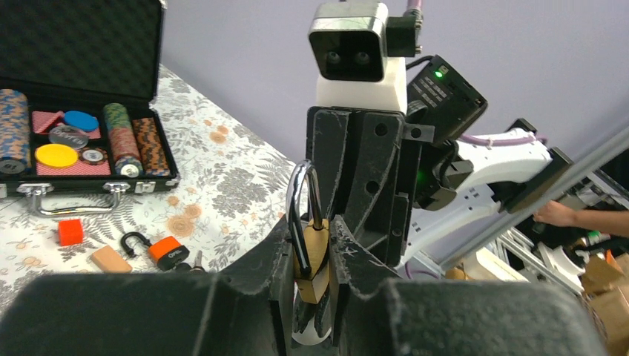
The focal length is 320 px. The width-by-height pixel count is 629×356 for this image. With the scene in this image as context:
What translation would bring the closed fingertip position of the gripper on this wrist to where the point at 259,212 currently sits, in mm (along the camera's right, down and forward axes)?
(-113, 45, 509)

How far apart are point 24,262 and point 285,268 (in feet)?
1.551

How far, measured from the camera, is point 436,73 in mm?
241

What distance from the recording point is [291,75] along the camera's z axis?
783 millimetres

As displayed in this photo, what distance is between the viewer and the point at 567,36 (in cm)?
58.2

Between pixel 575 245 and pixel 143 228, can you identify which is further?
pixel 575 245

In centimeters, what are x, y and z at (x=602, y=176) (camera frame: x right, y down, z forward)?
(71.9, -1.1, 79.0)

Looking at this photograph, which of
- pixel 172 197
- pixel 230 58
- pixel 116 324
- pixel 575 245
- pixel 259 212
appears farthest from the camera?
pixel 575 245

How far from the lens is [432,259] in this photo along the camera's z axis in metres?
0.855

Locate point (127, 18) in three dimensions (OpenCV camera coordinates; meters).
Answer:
(-0.349, -0.301, 0.585)

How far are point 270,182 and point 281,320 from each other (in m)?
0.681

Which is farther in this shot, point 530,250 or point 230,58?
point 530,250

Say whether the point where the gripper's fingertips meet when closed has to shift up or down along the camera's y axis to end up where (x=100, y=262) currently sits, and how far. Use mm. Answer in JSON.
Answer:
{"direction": "down", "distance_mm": 91}

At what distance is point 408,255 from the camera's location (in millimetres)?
513

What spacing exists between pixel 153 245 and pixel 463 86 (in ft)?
1.498

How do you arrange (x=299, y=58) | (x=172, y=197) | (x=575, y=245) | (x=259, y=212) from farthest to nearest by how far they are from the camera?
(x=575, y=245)
(x=299, y=58)
(x=259, y=212)
(x=172, y=197)

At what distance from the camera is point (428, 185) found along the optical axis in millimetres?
301

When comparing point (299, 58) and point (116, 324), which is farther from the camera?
point (299, 58)

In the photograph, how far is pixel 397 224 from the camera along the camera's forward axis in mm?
204

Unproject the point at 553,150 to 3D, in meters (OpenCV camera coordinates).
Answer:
(0.317, -0.042, 0.421)

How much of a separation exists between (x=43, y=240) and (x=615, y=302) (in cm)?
346.4

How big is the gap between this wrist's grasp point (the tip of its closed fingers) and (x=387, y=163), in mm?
57

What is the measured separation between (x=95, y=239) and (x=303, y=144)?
52.3cm

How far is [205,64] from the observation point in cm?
84.7

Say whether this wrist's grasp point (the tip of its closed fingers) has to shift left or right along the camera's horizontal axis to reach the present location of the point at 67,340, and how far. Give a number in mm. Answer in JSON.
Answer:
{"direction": "left", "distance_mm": 22}

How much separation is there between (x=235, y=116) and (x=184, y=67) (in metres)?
0.192

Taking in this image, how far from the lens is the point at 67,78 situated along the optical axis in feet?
1.850
